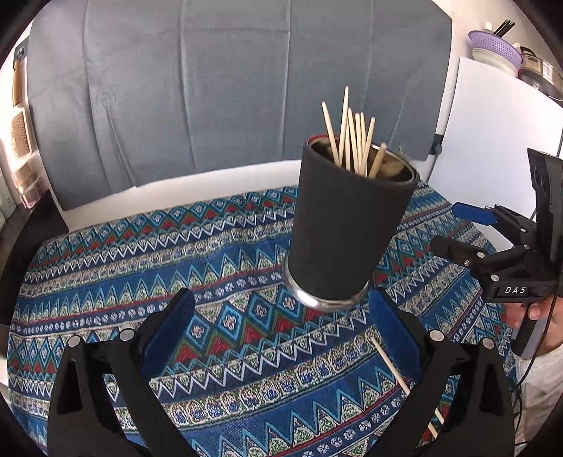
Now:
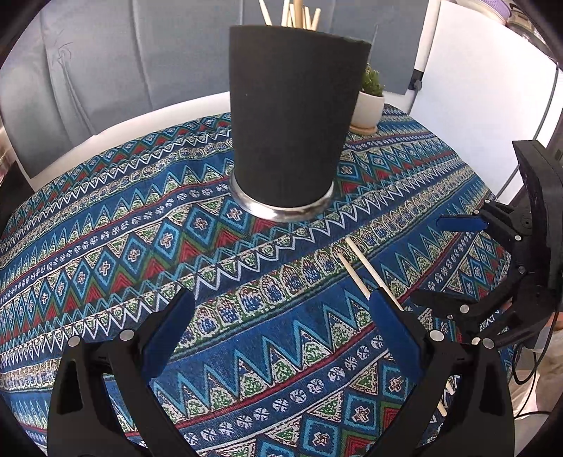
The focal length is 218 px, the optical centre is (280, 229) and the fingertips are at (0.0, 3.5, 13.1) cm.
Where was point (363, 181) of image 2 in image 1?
[392, 271]
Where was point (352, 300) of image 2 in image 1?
[379, 373]
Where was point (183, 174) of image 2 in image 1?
[239, 259]
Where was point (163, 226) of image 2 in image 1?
[225, 308]
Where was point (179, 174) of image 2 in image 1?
[236, 258]
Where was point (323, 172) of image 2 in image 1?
[364, 271]
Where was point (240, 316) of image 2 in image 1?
[297, 387]
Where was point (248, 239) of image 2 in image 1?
[302, 327]
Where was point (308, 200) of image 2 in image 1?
[349, 294]
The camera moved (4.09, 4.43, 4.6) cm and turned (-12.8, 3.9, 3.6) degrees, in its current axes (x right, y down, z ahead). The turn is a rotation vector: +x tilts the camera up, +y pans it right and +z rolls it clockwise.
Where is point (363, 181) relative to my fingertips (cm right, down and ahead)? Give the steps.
In image 1: (392, 271)
Lens distortion: too large to triangulate
Depth by eye ≈ 24.2 cm
Right of the camera ≈ 9.9 cm
Down from the camera ≈ -5.7 cm
Offset = (right, down, depth) - fingertips = (9.9, -5.7, 24.2) - (0.0, 3.5, 13.1) = (9.9, -9.2, 11.1) cm
Between the fingers? no
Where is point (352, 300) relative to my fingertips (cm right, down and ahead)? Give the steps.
In image 1: (379, 373)
Lens distortion: too large to triangulate
Depth by eye ≈ 16.4 cm
Right of the camera ≈ 5.8 cm
Down from the camera ≈ 5.8 cm
Offset = (right, down, depth) - fingertips = (5.8, 5.8, 16.4) - (0.0, 3.5, 13.1) = (5.8, 2.3, 3.3) cm
Between the fingers? no
